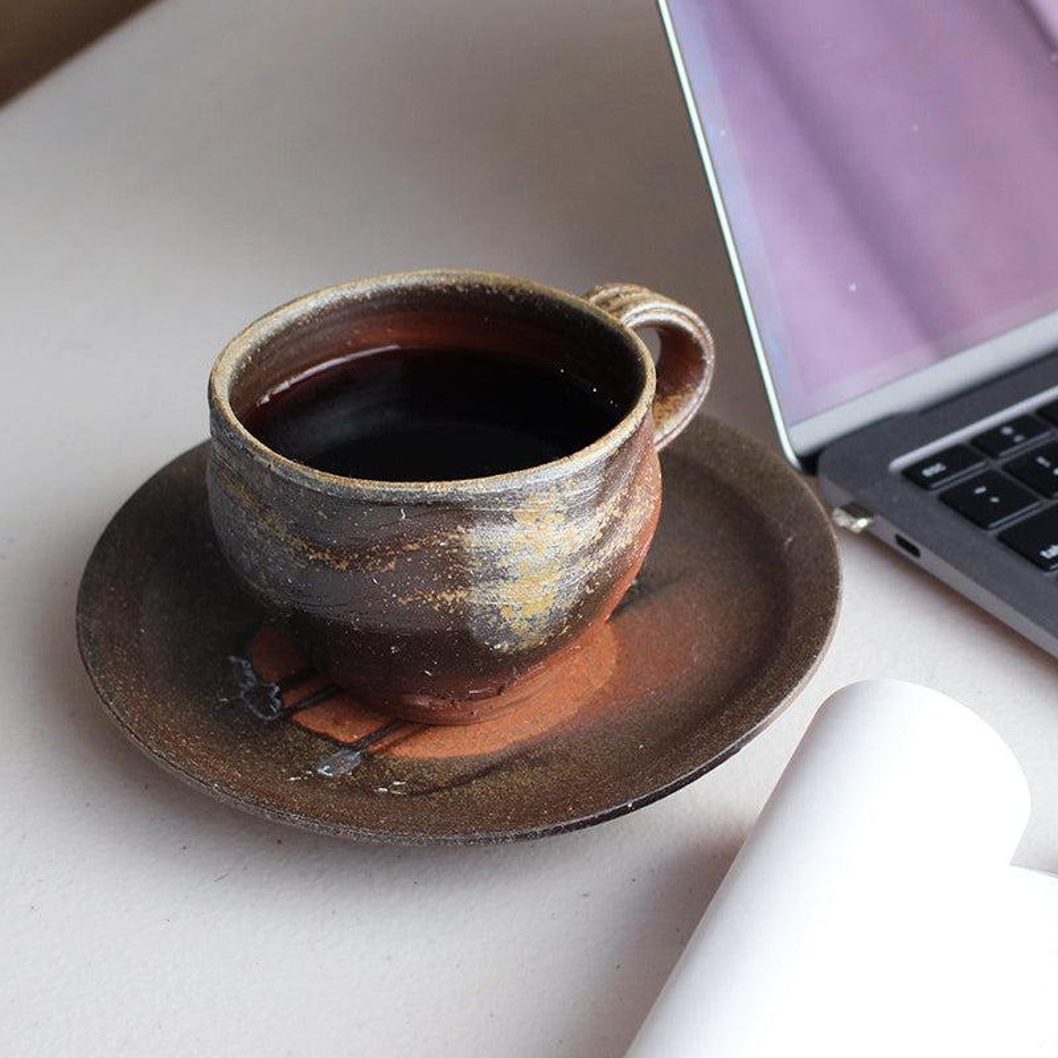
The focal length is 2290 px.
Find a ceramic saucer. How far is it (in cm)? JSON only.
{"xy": [501, 767], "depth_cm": 40.0}
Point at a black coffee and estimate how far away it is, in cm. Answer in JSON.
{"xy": [430, 414], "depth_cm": 43.0}
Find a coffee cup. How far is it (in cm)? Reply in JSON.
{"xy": [446, 474], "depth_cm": 41.3}
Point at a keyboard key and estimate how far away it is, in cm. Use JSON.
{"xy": [989, 499], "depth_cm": 46.1}
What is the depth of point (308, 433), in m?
0.421
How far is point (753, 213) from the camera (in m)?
0.469
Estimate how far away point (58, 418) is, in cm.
52.8
